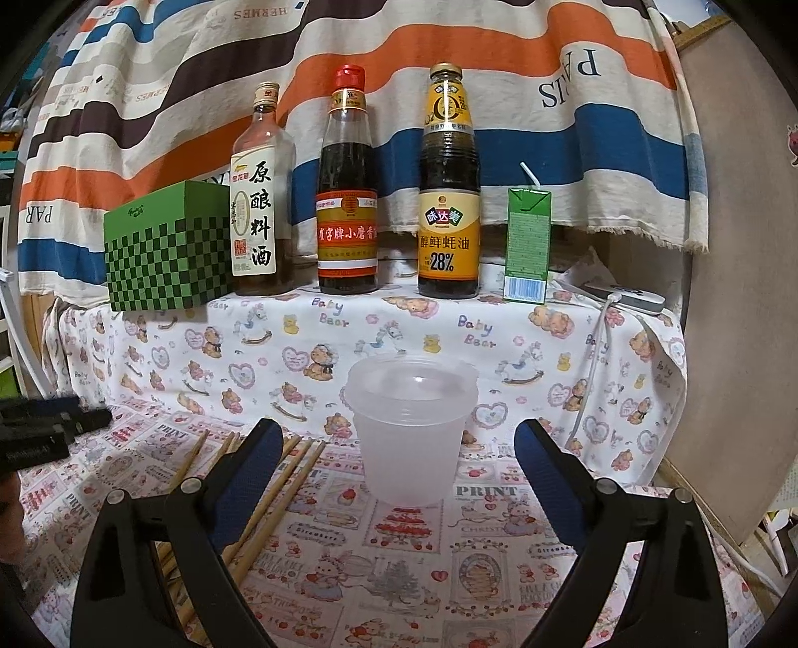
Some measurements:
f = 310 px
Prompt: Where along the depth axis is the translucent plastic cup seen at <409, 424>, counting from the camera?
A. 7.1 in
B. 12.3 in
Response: A

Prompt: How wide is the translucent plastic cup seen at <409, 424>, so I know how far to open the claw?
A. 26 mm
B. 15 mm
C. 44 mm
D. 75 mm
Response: D

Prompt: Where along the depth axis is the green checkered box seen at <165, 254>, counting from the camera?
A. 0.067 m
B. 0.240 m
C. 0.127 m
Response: B

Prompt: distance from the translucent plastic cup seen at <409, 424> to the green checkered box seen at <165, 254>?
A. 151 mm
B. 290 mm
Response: B

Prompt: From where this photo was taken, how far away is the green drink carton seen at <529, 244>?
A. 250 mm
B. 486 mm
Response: A

